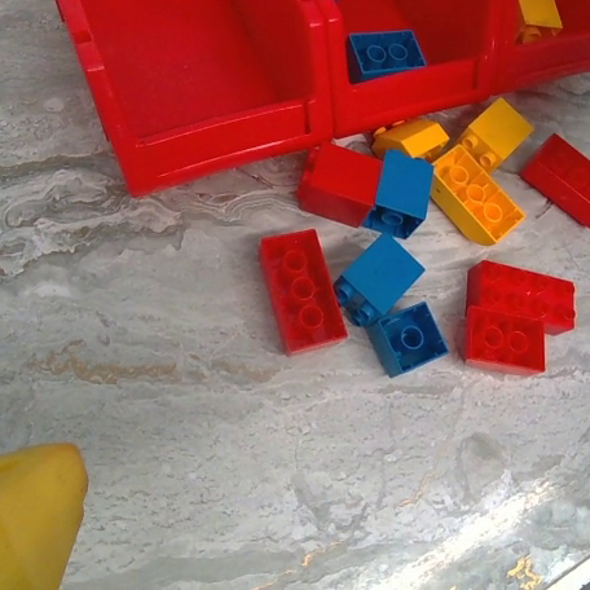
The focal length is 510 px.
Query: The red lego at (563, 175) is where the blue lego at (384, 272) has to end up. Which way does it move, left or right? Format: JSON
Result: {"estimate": "right"}
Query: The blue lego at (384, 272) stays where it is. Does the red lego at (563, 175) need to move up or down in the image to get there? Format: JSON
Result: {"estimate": "down"}
